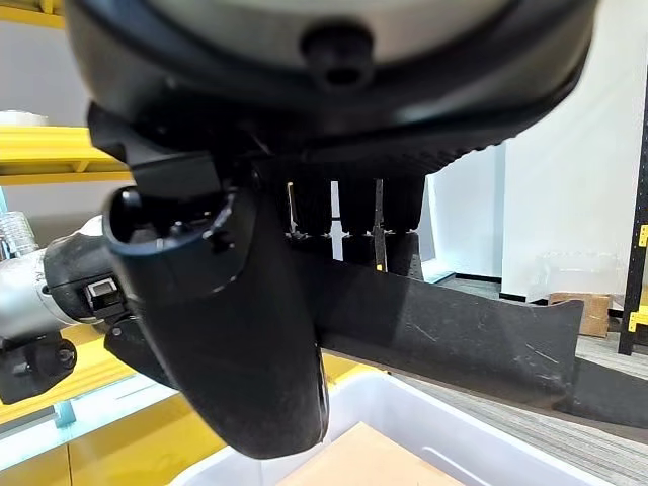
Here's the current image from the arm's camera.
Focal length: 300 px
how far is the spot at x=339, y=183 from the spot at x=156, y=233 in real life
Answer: They're about 6.5 centimeters apart.
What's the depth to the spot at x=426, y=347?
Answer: Around 9.0 centimeters.
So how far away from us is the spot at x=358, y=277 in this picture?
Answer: About 10.0 centimeters from the camera.
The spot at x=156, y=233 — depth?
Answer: 6.0 centimeters from the camera.
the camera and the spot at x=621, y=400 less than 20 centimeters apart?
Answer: yep
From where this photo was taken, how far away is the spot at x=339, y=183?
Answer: About 10.8 centimeters from the camera.
